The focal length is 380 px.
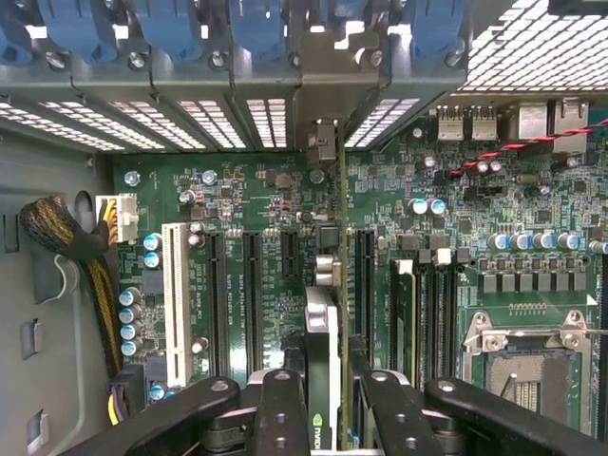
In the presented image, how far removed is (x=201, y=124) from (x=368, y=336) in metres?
0.14

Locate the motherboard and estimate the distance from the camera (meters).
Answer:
[257,195], 0.205 meters

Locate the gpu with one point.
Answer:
(323, 328)

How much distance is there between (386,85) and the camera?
0.10 m

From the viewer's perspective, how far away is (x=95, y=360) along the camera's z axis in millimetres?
193

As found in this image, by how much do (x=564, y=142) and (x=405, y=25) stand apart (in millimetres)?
135

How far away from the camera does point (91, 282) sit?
187mm

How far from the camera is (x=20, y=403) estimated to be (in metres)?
0.14

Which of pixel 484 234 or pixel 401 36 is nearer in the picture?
pixel 401 36

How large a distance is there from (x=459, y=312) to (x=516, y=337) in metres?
0.04

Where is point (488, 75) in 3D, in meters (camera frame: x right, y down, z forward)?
(0.076, -0.064, 0.151)

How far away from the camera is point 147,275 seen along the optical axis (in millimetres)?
201

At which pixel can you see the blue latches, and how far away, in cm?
(257,23), 8.4 cm

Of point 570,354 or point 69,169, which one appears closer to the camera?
point 69,169

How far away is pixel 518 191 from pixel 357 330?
120mm

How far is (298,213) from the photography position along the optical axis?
0.21 m

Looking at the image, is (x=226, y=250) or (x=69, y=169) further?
(x=226, y=250)

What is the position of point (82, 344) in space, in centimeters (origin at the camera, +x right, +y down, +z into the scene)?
(-10.9, 5.5, 18.2)

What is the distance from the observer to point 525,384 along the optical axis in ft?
0.70

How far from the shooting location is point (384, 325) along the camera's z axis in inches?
8.29
